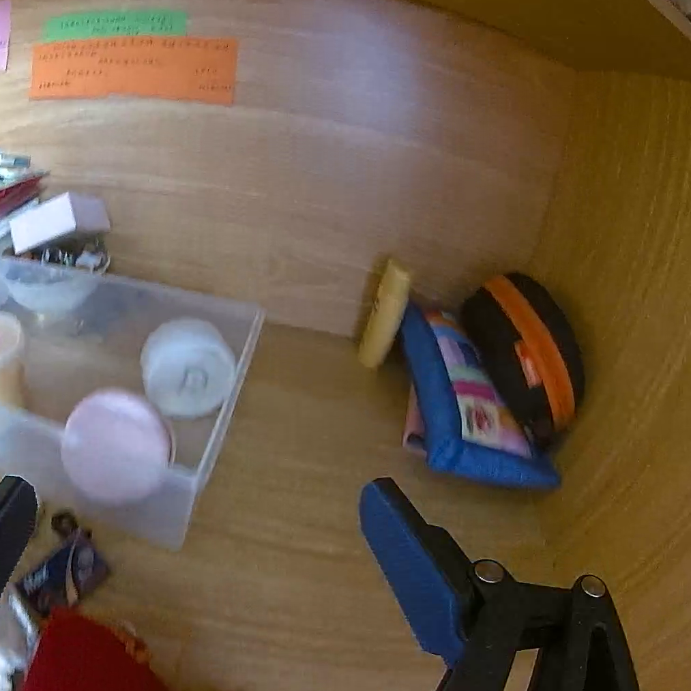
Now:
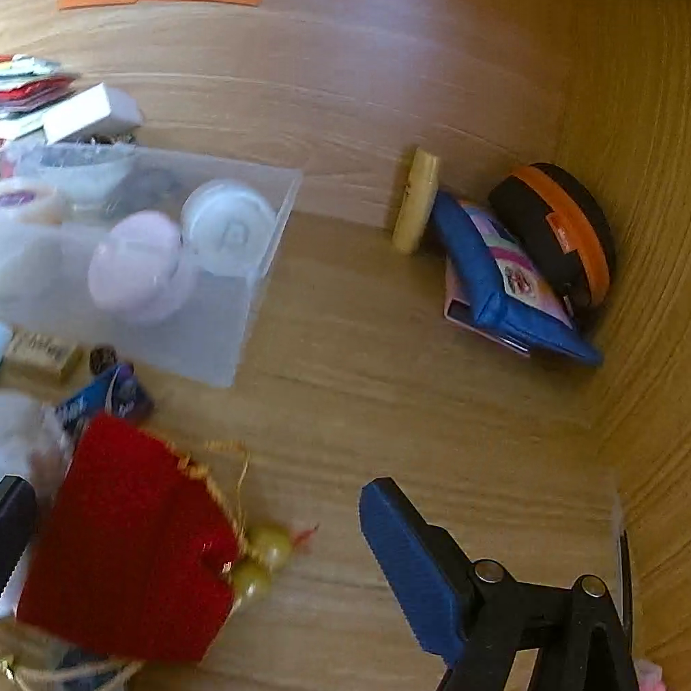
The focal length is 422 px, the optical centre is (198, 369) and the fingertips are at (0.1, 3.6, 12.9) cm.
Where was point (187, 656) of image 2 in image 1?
out of view
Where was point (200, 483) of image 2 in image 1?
[144, 666]
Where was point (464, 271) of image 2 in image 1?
[424, 408]
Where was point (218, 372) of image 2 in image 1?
[169, 538]
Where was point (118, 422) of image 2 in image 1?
[75, 615]
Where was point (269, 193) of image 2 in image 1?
[231, 334]
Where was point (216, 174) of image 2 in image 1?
[178, 309]
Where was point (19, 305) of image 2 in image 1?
out of view
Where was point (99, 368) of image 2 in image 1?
[60, 532]
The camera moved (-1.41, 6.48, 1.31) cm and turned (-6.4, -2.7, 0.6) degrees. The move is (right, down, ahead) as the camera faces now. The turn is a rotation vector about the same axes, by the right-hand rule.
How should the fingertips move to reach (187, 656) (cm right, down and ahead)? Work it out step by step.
In image 1: out of view, so can't triangulate
Depth by eye ≈ 10.9 cm
Right of the camera ≈ -0.3 cm
Down from the camera ≈ 8.9 cm
From the fingertips = (right, down, depth) - fingertips = (-0.3, 8.9, 10.9) - (0.1, 3.6, 12.9) = (-0.4, 5.3, -2.0) cm
If I closed now, would that point be between the fingertips? no
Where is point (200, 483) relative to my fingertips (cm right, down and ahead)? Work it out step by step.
In image 1: (144, 666)
Lens distortion: too large to triangulate
Depth by eye ≈ 13.9 cm
Right of the camera = (x - centre x) * depth / focal length = (200 - 198) * 13.9 / 422 = 0.1 cm
Down from the camera = (y - centre y) * depth / focal length = (483 - 369) * 13.9 / 422 = 3.8 cm
From the fingertips = (right, down, depth) - fingertips = (0.1, 3.8, 13.9) - (0.1, 3.6, 12.9) = (0.0, 0.2, 1.0) cm
If I closed now, would that point be between the fingertips? maybe
